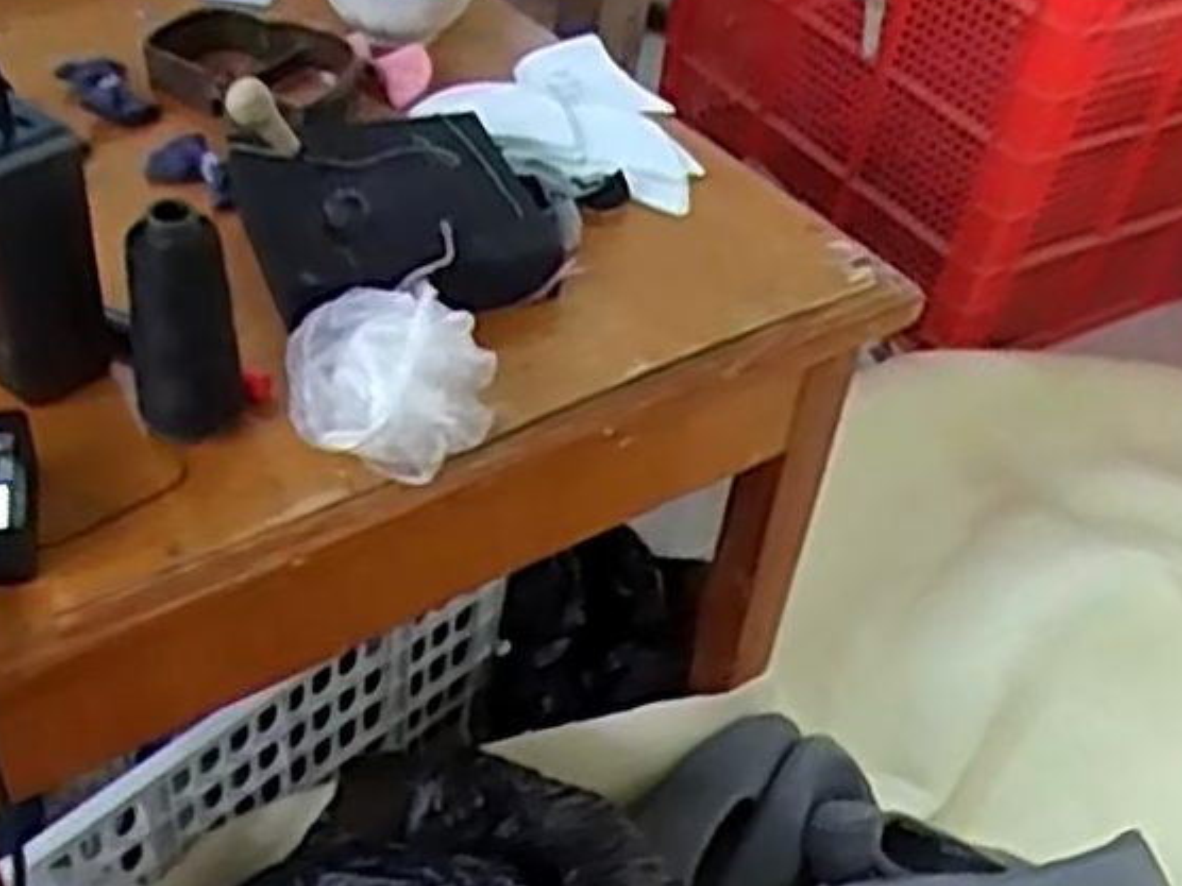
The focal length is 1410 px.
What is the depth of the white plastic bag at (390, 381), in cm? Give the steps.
Endpoints: (284, 368), (497, 368)
Real size ≈ 10.0 cm
Apparent size = 497 - 284 = 213 px
Distance = focal length · real size / apparent size = 1410 · 10.0 / 213 = 66.2 cm
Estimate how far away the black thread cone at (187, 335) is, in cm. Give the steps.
Endpoints: (157, 200), (199, 440)
Real size ≈ 11.0 cm
Apparent size = √((199 - 157)² + (440 - 200)²) = 244 px
Distance = focal length · real size / apparent size = 1410 · 11.0 / 244 = 63.6 cm
